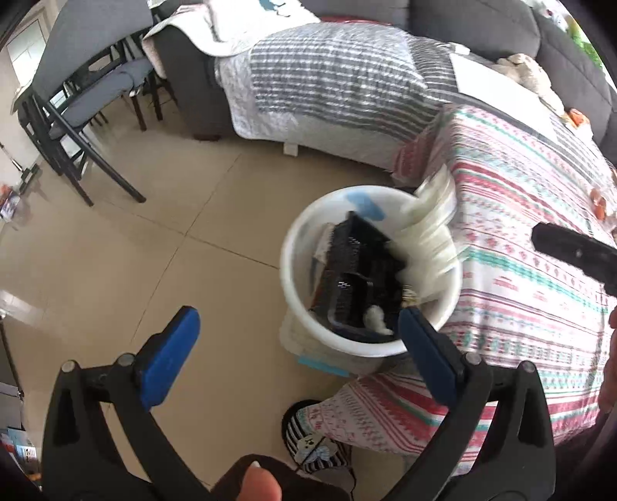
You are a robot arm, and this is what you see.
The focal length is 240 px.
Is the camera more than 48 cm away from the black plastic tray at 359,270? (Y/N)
N
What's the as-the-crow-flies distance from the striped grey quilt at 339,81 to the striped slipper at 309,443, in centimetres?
~73.7 cm
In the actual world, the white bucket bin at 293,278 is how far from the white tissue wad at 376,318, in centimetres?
Roughly 9.3 cm in a straight line.
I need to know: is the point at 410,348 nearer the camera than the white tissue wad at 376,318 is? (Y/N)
Y
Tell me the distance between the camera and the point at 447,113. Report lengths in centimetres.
The camera is 34.2 cm from the point at 447,113.
